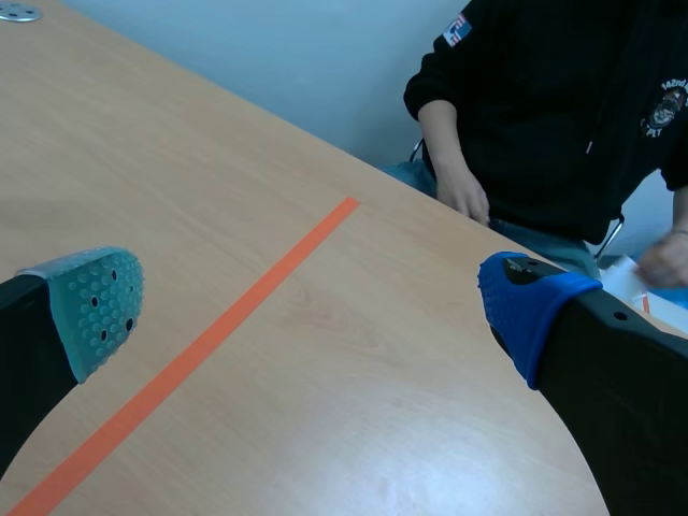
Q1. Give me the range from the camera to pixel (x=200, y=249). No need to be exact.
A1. 0.45 metres

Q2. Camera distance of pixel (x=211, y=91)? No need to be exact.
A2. 0.68 metres

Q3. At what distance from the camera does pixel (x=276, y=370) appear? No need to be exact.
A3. 0.38 metres

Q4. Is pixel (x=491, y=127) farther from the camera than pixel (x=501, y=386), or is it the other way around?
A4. pixel (x=491, y=127)

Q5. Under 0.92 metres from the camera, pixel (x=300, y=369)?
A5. yes

